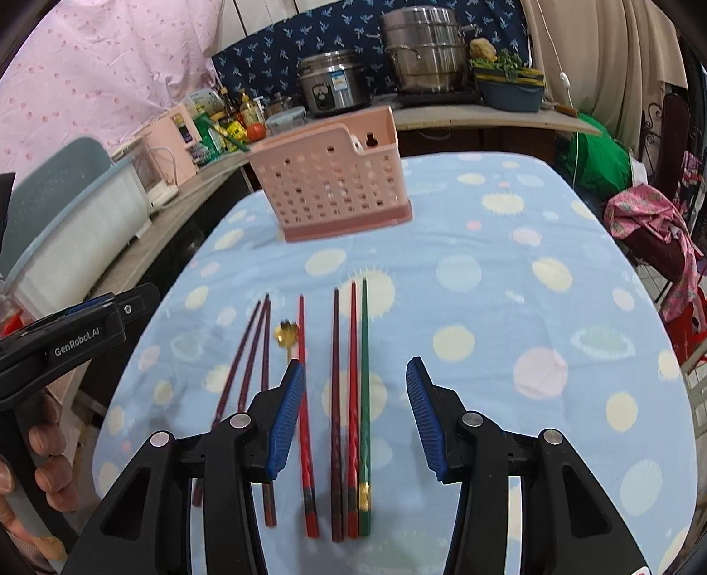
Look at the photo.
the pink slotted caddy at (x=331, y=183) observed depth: 33.0 cm
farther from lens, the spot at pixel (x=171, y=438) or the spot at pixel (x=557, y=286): the spot at pixel (x=557, y=286)
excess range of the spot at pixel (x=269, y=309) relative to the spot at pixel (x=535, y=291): 8.3 cm
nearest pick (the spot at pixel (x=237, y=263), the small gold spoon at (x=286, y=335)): the small gold spoon at (x=286, y=335)
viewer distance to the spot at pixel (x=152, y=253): 41.4 cm
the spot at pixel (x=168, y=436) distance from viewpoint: 6.1 cm
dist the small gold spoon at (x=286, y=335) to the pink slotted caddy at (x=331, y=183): 18.9 cm
